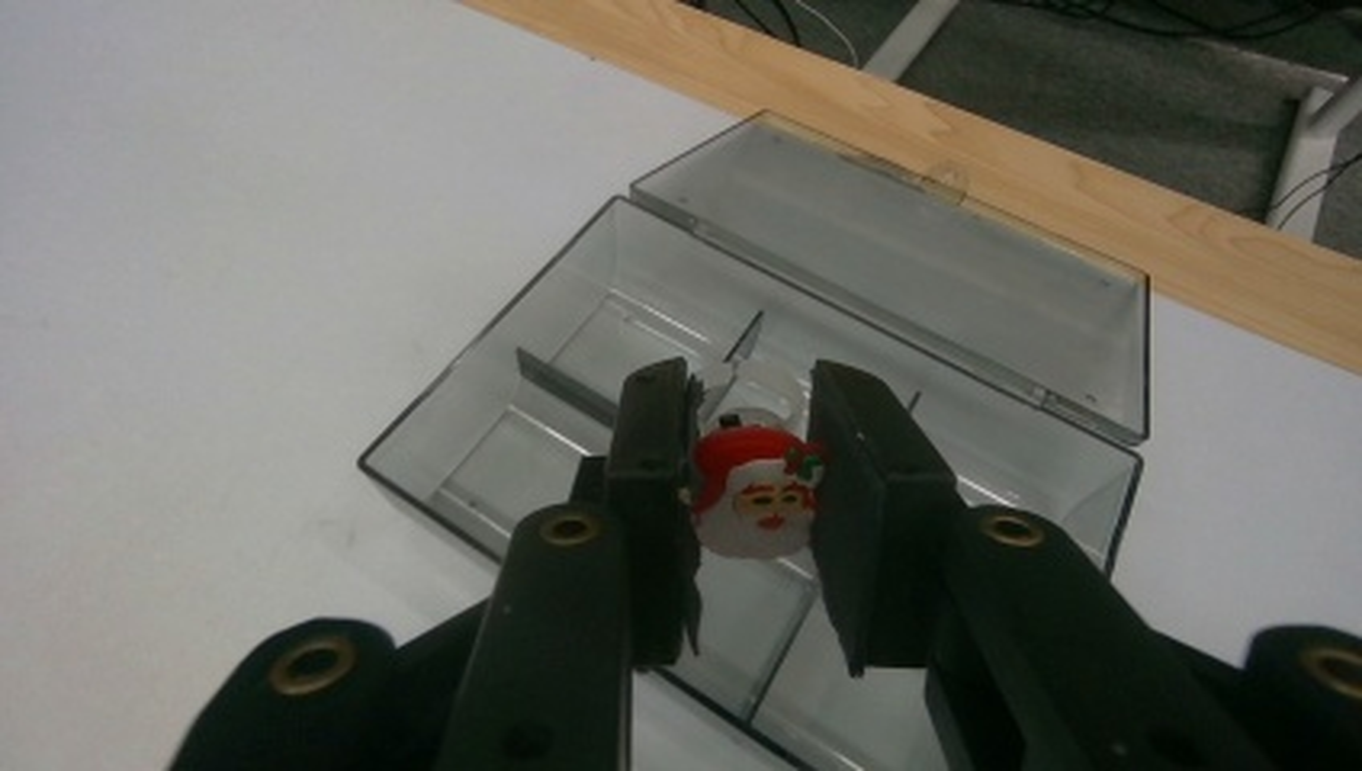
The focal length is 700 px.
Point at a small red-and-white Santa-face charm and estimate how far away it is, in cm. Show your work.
Location: (759, 467)
Edges: (703, 488), (815, 495)
Span in the image = sqrt((815 - 703)^2 + (495 - 488)^2) = 112 px
Physical span: about 1.5 cm
Depth = focal length * physical span / span in the image = 700 * 1.5 / 112 = 9.4 cm
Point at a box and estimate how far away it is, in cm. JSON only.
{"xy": [968, 316], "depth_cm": 27.7}
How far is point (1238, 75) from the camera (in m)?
1.493
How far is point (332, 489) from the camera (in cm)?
22.7
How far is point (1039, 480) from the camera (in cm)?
22.8
